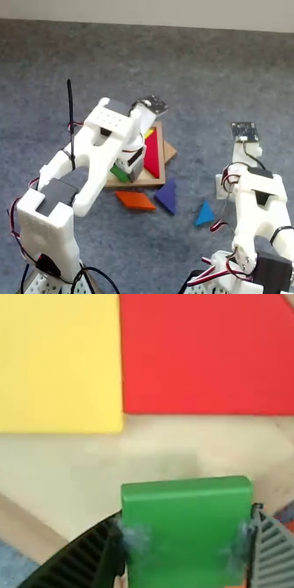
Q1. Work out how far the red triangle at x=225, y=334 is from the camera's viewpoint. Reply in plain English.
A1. That's 10.1 centimetres.

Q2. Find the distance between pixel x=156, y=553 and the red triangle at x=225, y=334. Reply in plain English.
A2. Close to 6.3 centimetres.

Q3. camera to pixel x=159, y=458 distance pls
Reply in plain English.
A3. It's roughly 12.4 centimetres from the lens.

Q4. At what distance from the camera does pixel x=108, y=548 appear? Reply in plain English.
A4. Roughly 10.7 centimetres from the viewpoint.

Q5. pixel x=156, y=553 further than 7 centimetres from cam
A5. yep

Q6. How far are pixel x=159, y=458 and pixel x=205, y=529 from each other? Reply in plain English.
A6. The distance is about 2.7 centimetres.

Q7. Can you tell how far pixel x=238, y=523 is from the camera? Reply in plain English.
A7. Somewhere near 10.9 centimetres.

